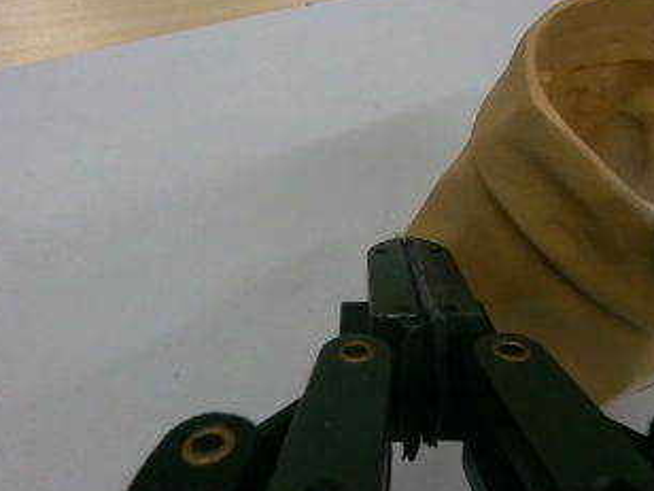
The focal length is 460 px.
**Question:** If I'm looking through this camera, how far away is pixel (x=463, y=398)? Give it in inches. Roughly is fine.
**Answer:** 3 in

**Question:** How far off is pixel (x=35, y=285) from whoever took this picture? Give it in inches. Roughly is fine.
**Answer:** 5 in

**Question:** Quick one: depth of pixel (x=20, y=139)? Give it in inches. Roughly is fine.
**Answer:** 6 in

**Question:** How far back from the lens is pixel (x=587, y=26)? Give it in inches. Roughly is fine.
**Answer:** 4 in

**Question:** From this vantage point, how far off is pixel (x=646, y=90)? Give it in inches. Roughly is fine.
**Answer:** 4 in

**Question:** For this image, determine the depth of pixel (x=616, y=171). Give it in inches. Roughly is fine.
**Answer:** 5 in

